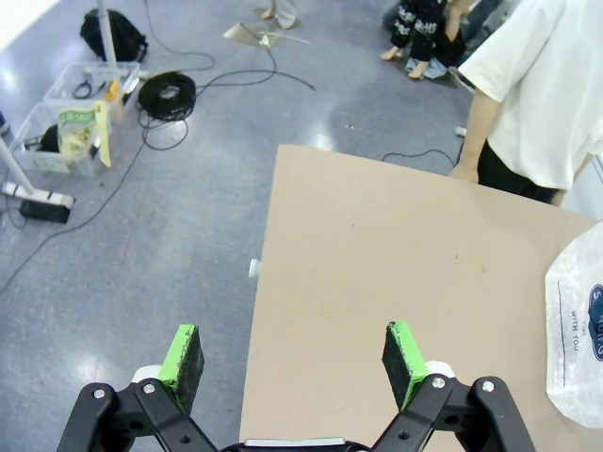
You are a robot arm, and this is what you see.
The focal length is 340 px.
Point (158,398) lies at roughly 85 millimetres from the camera.
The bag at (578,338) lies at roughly 487 millimetres from the camera.
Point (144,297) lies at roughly 1322 millimetres from the camera.
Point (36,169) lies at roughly 1501 millimetres from the camera.
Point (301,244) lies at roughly 498 millimetres from the camera.
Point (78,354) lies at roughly 1155 millimetres from the camera.
